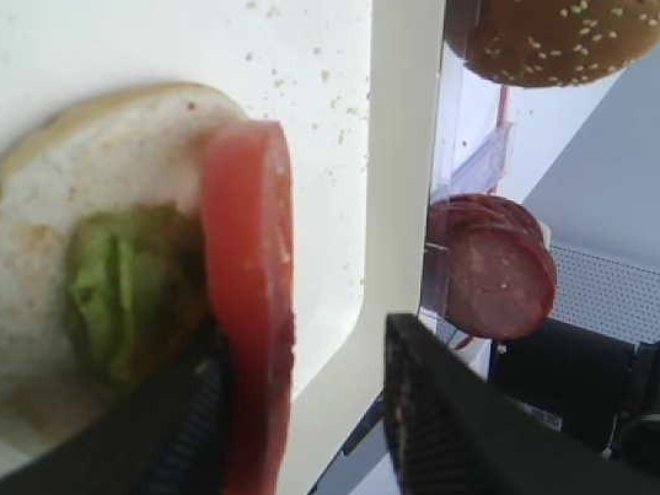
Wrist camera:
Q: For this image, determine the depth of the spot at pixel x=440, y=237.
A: Looks like 265 mm.
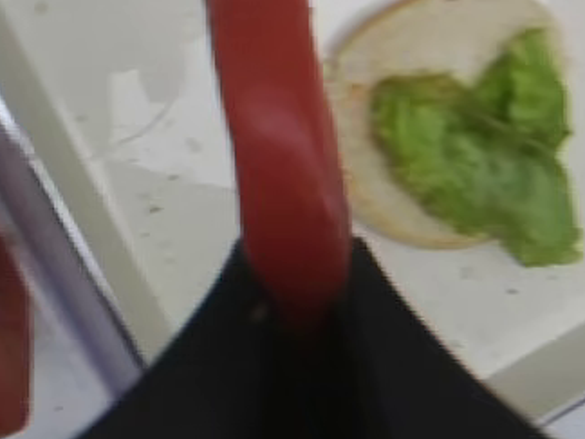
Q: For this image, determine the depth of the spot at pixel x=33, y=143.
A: Looks like 269 mm.
